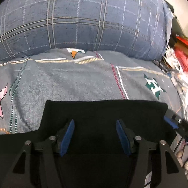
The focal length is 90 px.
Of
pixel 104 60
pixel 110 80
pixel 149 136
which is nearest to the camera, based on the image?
pixel 149 136

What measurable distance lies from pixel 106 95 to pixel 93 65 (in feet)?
0.272

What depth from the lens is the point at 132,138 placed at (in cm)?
7.3

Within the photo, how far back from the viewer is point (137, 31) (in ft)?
0.871

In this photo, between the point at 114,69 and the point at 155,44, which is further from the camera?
the point at 155,44

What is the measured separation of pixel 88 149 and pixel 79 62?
7.37 inches

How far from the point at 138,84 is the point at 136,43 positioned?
22.4cm

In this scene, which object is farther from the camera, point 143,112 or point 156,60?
point 156,60

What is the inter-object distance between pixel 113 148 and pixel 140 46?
415 millimetres

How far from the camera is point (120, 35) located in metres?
0.265

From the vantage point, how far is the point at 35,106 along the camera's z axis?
123 millimetres

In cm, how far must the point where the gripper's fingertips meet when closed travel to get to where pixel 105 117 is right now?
1.7

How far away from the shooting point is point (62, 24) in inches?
7.13

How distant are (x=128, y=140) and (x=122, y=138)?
0.053ft

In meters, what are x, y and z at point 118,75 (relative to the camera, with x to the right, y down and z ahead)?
(0.059, -0.046, 0.205)

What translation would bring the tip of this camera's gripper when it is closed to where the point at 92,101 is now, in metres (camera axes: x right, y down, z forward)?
(-0.005, -0.026, 0.014)

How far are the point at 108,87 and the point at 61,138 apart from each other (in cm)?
13.6

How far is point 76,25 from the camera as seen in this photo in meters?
0.199

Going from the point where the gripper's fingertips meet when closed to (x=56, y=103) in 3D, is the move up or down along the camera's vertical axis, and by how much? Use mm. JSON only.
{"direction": "up", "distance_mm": 24}

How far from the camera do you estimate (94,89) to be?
0.171m

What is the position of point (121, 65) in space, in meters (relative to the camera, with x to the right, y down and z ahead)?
(0.084, -0.090, 0.257)

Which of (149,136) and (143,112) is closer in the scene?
(149,136)

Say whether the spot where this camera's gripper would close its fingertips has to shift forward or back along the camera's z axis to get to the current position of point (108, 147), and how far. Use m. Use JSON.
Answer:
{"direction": "back", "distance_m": 0.023}

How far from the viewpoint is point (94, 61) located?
21.4 centimetres

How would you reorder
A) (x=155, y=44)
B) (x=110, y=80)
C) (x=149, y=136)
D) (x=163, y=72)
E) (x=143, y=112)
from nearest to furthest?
(x=149, y=136) < (x=143, y=112) < (x=110, y=80) < (x=155, y=44) < (x=163, y=72)

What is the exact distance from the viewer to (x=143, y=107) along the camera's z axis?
0.162 metres

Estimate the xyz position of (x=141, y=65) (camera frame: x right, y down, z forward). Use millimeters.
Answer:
(197, -121, 319)
